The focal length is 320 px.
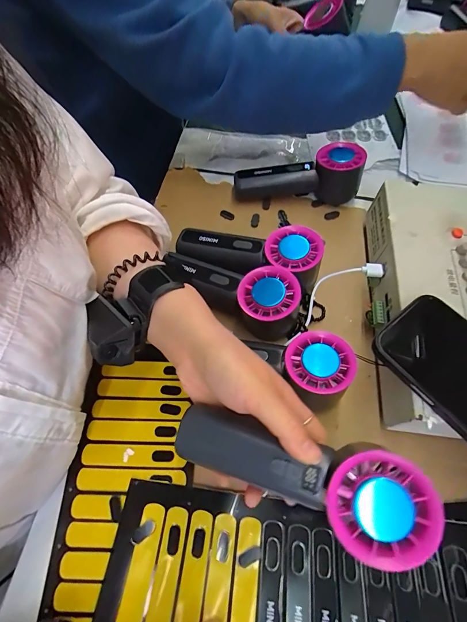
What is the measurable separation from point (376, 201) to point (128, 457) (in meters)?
0.367

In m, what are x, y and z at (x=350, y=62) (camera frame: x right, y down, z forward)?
(0.122, -0.259, 0.334)

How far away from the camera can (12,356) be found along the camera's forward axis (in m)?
0.188

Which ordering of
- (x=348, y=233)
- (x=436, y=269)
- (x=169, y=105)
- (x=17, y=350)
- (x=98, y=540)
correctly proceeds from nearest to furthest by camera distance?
1. (x=17, y=350)
2. (x=98, y=540)
3. (x=436, y=269)
4. (x=169, y=105)
5. (x=348, y=233)

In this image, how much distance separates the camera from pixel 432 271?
29.3cm

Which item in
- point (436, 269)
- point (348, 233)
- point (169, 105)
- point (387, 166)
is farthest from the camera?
point (387, 166)

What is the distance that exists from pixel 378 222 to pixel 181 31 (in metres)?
0.276

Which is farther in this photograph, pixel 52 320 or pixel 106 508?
pixel 106 508

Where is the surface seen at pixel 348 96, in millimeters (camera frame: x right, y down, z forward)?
(138, -257, 385)

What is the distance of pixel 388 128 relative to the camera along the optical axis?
490 millimetres

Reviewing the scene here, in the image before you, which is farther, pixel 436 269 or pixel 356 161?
pixel 356 161

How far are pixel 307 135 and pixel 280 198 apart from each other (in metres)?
0.126

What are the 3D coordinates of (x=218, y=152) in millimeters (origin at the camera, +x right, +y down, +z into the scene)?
(-22, -234, 473)

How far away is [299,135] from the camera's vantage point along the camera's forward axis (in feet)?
1.543

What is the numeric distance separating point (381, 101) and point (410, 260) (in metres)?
0.215

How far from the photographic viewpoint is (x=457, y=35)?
1.320 feet

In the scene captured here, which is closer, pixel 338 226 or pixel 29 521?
pixel 29 521

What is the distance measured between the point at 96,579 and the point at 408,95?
27.77 inches

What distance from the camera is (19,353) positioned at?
0.190 metres

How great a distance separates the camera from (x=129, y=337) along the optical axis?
0.233m

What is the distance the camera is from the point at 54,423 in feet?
0.716

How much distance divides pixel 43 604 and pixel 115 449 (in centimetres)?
11.2

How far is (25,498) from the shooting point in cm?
23.2
